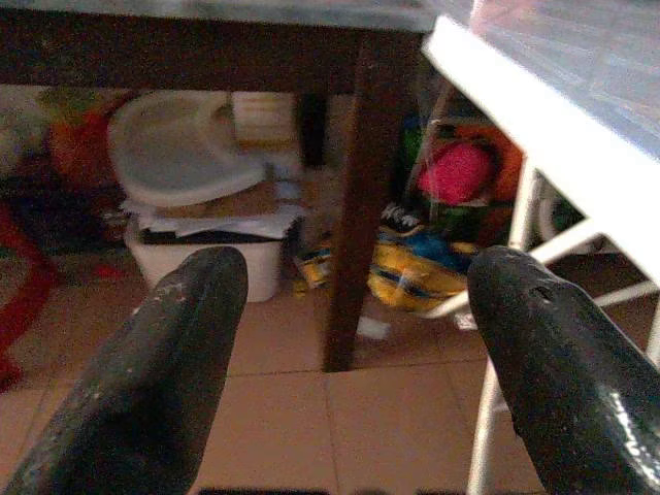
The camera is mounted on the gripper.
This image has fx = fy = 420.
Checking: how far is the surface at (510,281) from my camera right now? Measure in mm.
85
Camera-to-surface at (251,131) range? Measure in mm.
922
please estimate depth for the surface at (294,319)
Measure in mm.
964
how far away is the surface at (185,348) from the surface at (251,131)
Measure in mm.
913
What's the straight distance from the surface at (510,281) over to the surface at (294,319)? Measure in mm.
903
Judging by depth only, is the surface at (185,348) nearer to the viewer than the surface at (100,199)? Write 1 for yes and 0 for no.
1
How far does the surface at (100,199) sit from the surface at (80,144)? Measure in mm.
125
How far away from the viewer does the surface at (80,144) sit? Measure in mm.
862
